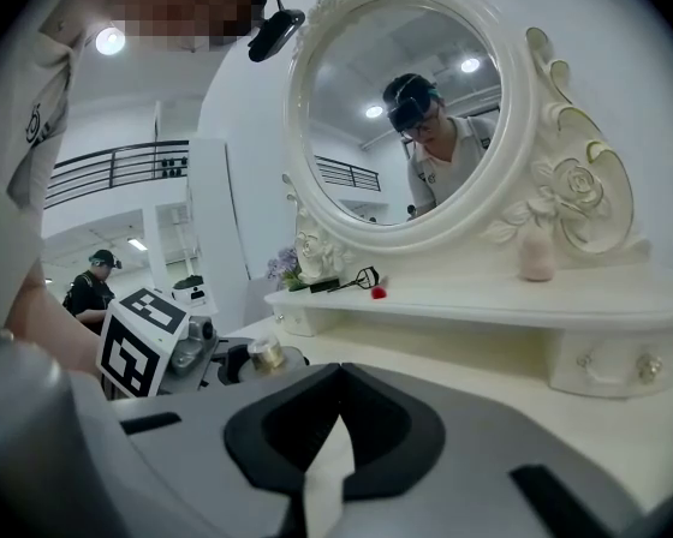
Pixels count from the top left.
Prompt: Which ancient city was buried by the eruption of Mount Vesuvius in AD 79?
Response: Pompeii

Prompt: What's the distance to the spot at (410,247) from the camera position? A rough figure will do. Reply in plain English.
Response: I'd say 11 in.

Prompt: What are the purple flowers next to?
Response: The purple flowers are next to the ornate white frame of the mirror, on its left side.

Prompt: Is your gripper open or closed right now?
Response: Its tips look closed together

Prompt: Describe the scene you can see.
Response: I'm at an ornate white dressing table with an oval mirror, which reflects a person wearing glasses and a device on their head. A few small items sit on the table's shelf, and a cube with black-and-white markers is off to the left. Behind it, another person in dark clothes stands in a bright white room with a railed balcony.

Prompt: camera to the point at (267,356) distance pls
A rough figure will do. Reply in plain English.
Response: It's 6 in away.

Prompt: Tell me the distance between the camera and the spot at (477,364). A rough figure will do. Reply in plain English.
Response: Depth: 7 in.

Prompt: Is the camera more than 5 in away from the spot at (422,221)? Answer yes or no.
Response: Yes

